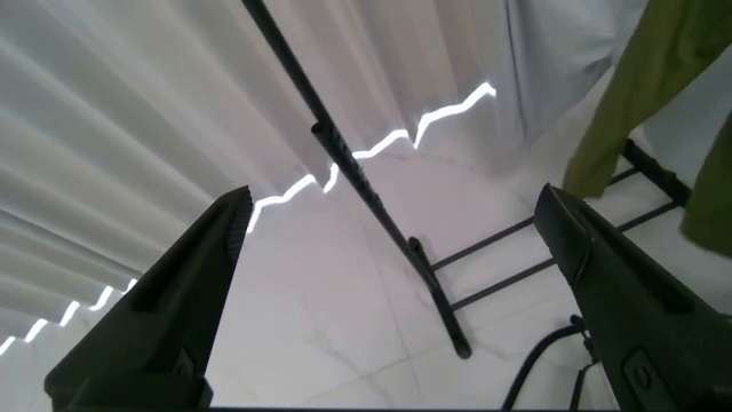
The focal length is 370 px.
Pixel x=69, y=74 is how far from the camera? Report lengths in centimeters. 99.8 centimeters
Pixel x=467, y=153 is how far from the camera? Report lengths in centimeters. 136.5 centimeters
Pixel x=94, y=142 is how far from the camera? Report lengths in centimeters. 114.4 centimeters
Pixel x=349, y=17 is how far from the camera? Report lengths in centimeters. 111.6 centimeters
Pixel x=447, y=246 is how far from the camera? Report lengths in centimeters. 119.9 centimeters
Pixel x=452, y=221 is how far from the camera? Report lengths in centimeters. 124.5 centimeters
